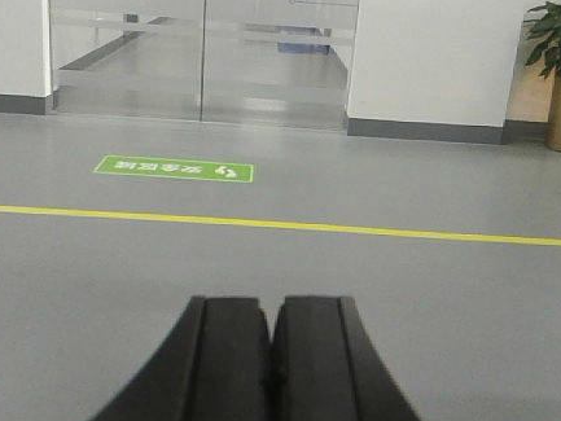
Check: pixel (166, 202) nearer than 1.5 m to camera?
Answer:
no
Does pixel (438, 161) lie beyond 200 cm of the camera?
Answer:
yes
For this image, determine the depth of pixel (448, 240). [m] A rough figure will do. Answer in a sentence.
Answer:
Pixel (448, 240) has a depth from the camera of 2.53 m.
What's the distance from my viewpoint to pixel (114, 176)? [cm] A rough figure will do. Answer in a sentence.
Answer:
Pixel (114, 176) lies at roughly 288 cm from the camera.
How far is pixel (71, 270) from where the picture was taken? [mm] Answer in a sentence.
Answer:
In this image, the depth of pixel (71, 270) is roughly 2062 mm.
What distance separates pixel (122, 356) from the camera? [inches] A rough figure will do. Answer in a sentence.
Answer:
The depth of pixel (122, 356) is 66 in.
